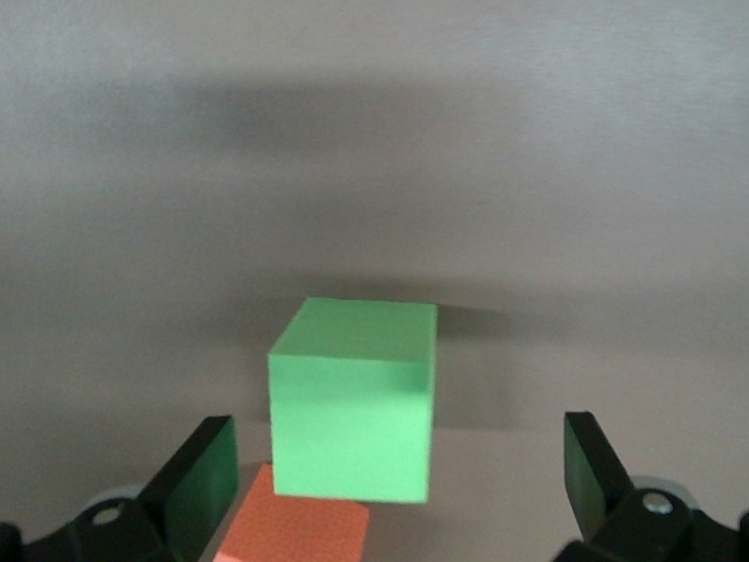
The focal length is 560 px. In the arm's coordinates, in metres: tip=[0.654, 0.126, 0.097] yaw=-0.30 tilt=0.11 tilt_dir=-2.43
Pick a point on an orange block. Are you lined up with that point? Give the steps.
Orange block: at (277, 526)
Spot straight below the gripper: (416, 350)
Error right in the image ~ -0.070 m
Error up in the image ~ -0.102 m
Image right, in the arm's axes = (cos(yaw), sin(yaw)) = (cos(-0.30), sin(-0.30)) = (0.955, -0.296)
Image up, in the arm's axes = (-sin(yaw), cos(yaw)) = (0.296, 0.955)
Move = error right * image right + error up * image up = -0.070 * (0.955, -0.296) + (-0.102) * (0.296, 0.955) = (-0.097, -0.077) m
Goal = tip + move = (0.654, 0.126) + (-0.097, -0.077) = (0.557, 0.049) m
Length of the move = sqrt((-0.097)**2 + (-0.077)**2) = 0.124 m
Lined up (within 0.02 m)? 0.124 >= 0.02, so no
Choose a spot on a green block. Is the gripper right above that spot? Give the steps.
Green block: at (353, 360)
Spot straight below the gripper: (416, 350)
Error right in the image ~ -0.022 m
Error up in the image ~ 0.000 m
Image right, in the arm's axes = (cos(yaw), sin(yaw)) = (cos(-0.30), sin(-0.30)) = (0.955, -0.296)
Image up, in the arm's axes = (-sin(yaw), cos(yaw)) = (0.296, 0.955)
Move = error right * image right + error up * image up = -0.022 * (0.955, -0.296) + 0.000 * (0.296, 0.955) = (-0.021, 0.007) m
Goal = tip + move = (0.654, 0.126) + (-0.021, 0.007) = (0.633, 0.133) m
Length of the move = sqrt((-0.021)**2 + 0.007**2) = 0.022 m
Lined up (within 0.02 m)? 0.022 >= 0.02, so no
